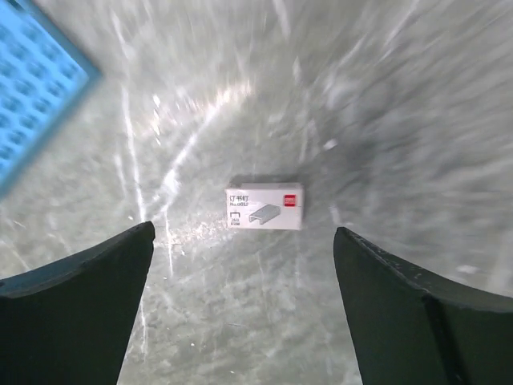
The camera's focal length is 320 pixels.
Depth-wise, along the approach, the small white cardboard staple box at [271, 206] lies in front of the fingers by 5.3 centimetres.
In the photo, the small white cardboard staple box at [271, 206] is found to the right of the gripper.
